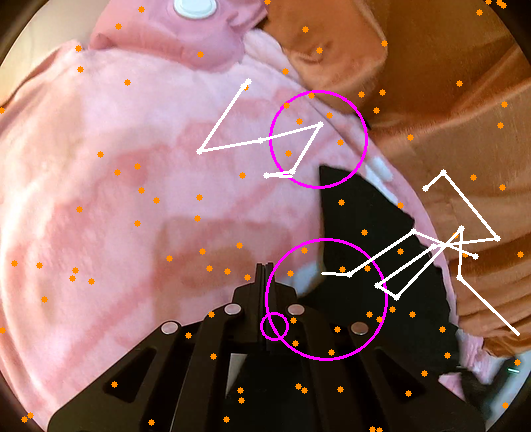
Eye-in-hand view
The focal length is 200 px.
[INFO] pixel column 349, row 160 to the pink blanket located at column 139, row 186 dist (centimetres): 22.7
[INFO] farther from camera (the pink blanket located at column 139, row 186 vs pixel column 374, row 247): pixel column 374, row 247
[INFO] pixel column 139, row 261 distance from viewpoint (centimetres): 10.4
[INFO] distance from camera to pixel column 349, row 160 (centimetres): 23.2
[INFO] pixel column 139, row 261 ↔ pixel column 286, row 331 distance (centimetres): 9.2
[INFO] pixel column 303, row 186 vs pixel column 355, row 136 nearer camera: pixel column 303, row 186
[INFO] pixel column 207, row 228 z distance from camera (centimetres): 13.1
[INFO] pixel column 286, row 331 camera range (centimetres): 7.0
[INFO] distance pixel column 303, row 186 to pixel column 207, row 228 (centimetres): 9.5
